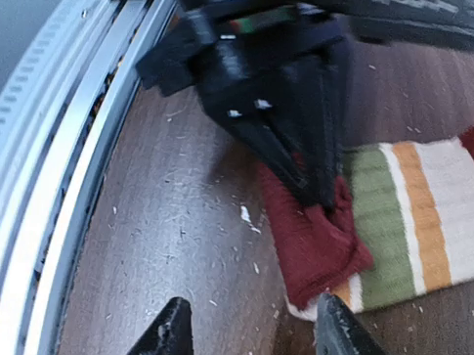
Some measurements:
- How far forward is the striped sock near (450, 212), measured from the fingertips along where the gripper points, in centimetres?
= 6.7
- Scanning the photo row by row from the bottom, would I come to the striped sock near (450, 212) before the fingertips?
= no
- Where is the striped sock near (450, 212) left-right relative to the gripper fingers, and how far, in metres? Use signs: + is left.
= -0.112
